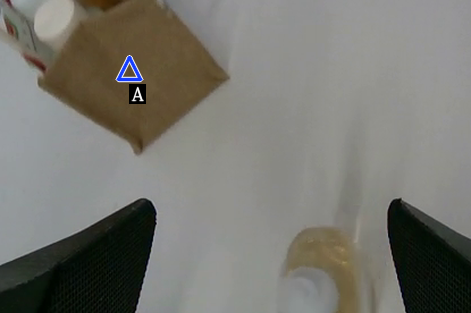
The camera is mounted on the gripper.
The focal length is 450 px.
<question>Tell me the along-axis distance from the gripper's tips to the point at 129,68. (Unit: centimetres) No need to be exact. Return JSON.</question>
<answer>{"value_cm": 26}</answer>
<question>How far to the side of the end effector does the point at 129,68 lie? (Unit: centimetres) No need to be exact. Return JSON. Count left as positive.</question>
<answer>{"left_cm": 14}</answer>
